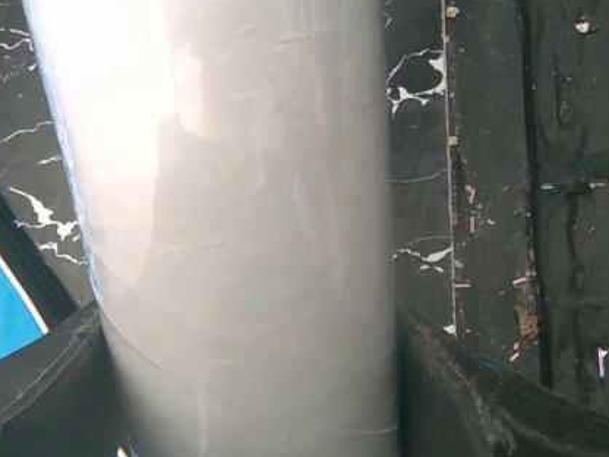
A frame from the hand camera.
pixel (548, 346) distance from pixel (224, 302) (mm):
212
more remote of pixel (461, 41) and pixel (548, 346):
pixel (461, 41)
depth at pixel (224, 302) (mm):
94
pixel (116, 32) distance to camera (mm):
83
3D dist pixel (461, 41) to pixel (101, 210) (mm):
256
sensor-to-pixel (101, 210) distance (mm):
94
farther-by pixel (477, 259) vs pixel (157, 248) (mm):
193
